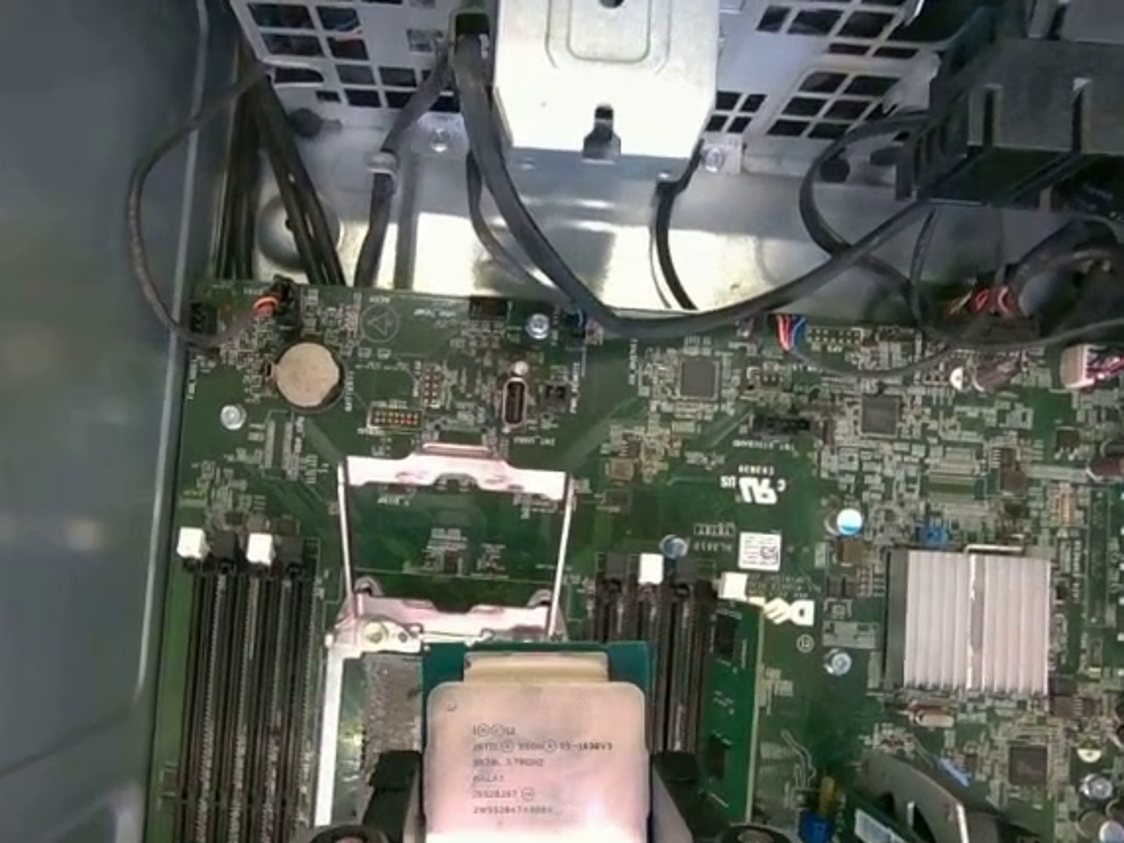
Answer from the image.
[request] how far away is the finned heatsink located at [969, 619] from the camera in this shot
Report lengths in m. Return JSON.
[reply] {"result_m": 0.230}
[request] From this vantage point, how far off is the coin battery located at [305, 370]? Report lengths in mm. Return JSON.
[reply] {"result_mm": 242}
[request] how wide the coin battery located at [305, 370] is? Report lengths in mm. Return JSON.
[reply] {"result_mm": 23}
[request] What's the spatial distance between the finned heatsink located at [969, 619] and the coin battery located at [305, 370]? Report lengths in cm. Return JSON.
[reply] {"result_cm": 21.4}
